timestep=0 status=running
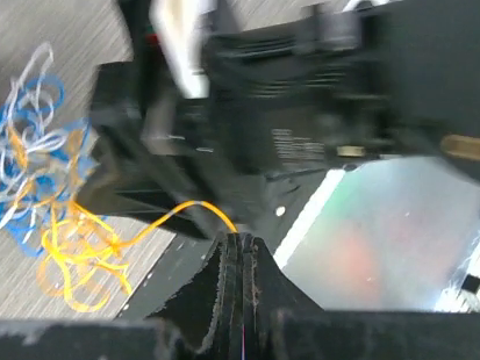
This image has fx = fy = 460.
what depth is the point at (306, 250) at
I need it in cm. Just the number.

48.5

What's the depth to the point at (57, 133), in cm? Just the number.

31.4

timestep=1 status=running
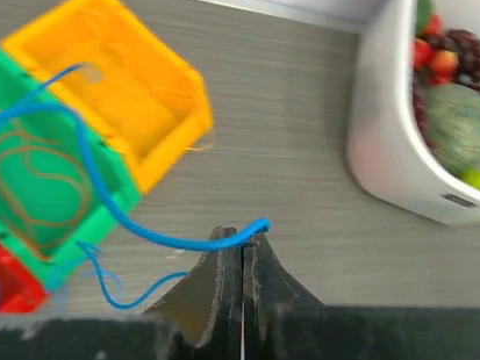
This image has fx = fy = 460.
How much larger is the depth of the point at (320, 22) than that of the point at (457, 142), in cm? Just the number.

13.0

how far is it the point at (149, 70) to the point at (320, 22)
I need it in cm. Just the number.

31.5

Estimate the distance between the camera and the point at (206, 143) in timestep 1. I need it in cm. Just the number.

53.8

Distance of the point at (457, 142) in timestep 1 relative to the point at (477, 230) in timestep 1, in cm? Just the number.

18.7

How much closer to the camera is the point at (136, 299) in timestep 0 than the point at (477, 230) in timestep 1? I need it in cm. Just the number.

28.9

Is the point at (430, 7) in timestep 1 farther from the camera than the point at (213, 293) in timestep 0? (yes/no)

yes

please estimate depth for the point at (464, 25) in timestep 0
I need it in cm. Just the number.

7.7

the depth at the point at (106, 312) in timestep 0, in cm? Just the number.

36.3

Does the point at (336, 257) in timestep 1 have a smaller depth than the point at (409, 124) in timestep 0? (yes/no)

no

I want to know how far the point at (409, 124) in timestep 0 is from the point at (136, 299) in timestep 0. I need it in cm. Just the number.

33.2

